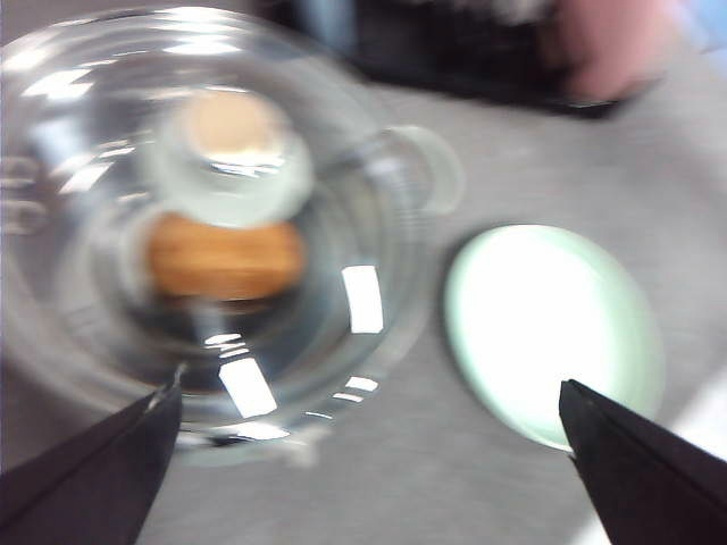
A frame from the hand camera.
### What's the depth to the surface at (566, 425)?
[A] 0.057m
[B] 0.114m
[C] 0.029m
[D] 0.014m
B

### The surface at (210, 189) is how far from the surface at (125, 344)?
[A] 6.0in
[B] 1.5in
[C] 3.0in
A

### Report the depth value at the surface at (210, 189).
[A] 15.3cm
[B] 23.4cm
B

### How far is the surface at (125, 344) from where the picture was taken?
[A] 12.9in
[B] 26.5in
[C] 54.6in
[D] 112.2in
A

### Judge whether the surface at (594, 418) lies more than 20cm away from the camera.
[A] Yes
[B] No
B

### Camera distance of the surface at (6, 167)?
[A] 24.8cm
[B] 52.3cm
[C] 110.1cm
A

